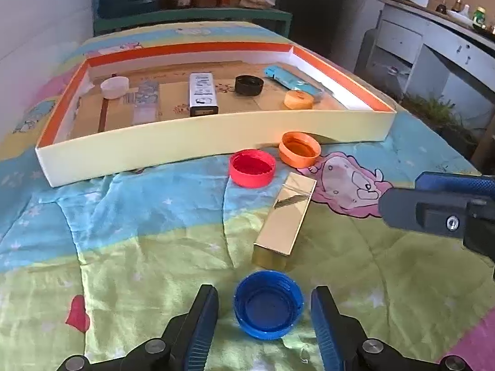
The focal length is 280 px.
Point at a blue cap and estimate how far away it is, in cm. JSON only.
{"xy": [269, 311], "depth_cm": 12.3}
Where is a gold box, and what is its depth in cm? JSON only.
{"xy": [284, 227], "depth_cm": 14.0}
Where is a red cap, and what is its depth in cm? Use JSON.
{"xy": [252, 168], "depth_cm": 19.0}
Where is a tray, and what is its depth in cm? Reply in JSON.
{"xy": [204, 146], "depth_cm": 18.6}
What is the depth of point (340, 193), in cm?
18.9
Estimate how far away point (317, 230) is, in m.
0.163
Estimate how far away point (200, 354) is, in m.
0.085
